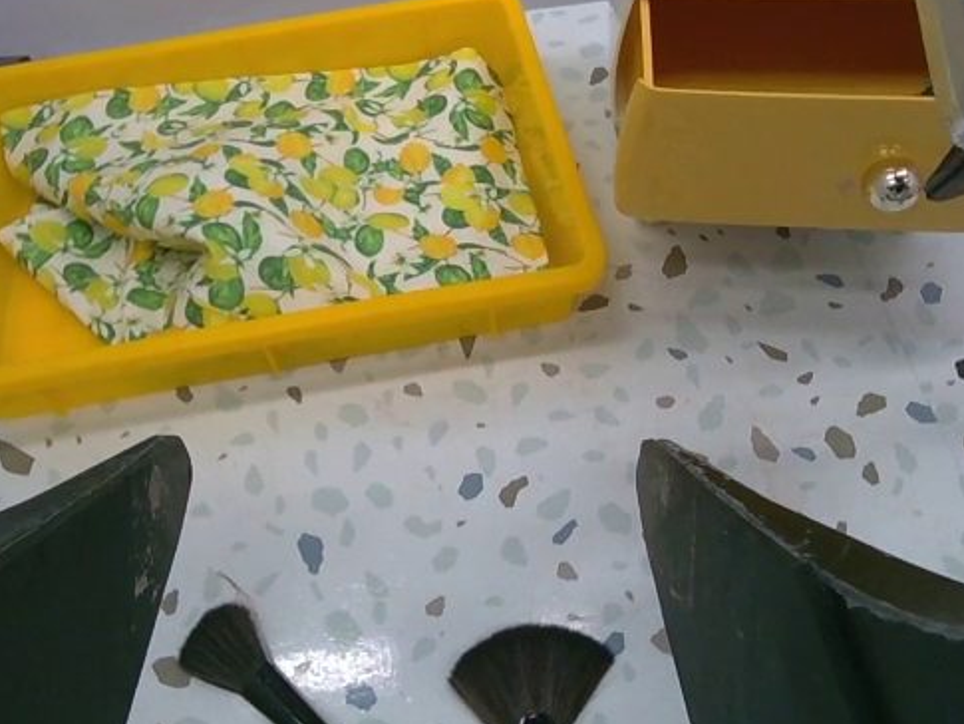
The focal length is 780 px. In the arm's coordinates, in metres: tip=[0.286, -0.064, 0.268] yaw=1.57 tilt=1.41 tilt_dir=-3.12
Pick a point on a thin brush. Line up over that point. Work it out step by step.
Thin brush: at (527, 681)
Spot straight below the gripper: (471, 669)
Gap right in the image ≈ 0.025 m
Gap up in the image ≈ -0.006 m
Image right, in the arm's axes = (cos(yaw), sin(yaw)) = (cos(1.57), sin(1.57)) = (0.001, 1.000)
Image up, in the arm's axes = (-sin(yaw), cos(yaw)) = (-1.000, 0.001)
Move = gap right × image right + gap up × image up = 0.025 × (0.001, 1.000) + (-0.006) × (-1.000, 0.001) = (0.006, 0.025) m
Goal = tip + move = (0.286, -0.064) + (0.006, 0.025) = (0.292, -0.039) m
Distance to move = √(0.006² + 0.025²) = 0.026 m
Lined up to begin with (within 0.02 m)? 0.026 ≥ 0.02, so no
